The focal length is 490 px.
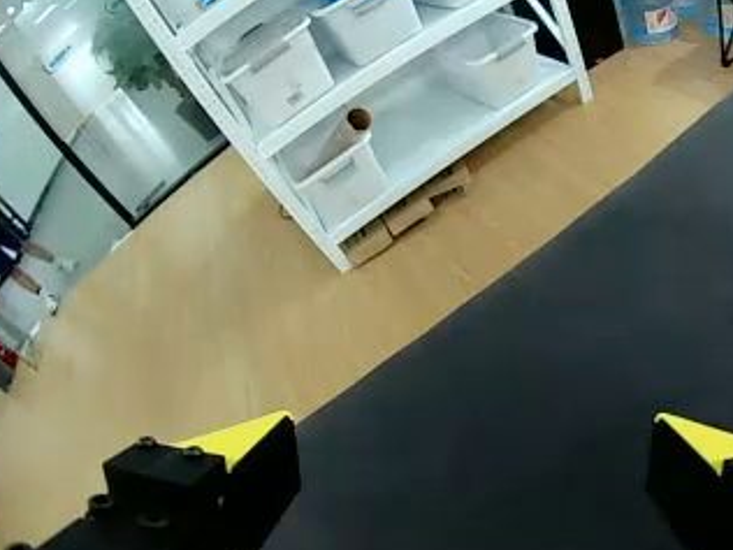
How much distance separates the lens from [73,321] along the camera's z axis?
2768 millimetres

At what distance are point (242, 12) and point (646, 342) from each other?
1613 millimetres

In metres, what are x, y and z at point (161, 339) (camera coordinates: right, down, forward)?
(-0.940, 0.298, 2.069)

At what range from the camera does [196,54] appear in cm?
151.7

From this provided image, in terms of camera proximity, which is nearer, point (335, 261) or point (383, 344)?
point (383, 344)

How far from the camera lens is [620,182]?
133.0cm

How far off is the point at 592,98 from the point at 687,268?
4.958ft

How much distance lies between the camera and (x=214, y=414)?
163.1 centimetres

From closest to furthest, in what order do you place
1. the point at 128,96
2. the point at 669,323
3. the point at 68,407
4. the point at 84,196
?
the point at 669,323
the point at 68,407
the point at 128,96
the point at 84,196

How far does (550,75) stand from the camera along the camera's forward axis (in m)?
1.567

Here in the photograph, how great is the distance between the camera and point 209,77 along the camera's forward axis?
1.362 metres

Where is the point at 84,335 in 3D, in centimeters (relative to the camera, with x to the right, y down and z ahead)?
(-169.9, 37.3, 255.1)

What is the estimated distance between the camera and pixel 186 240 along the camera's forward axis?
8.105 feet

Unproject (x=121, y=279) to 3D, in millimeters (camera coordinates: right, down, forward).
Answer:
(-1465, 48, 2645)

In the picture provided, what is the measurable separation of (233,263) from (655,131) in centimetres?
175.3

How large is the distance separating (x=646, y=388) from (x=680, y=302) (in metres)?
0.082

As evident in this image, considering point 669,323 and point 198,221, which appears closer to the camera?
point 669,323

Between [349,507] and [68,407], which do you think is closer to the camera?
[349,507]

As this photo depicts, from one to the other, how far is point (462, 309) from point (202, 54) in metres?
1.498

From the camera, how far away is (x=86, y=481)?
72.13 inches

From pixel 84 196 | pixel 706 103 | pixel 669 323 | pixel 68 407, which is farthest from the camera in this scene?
pixel 84 196

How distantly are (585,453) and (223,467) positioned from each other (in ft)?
1.025

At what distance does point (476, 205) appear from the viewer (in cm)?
156.9
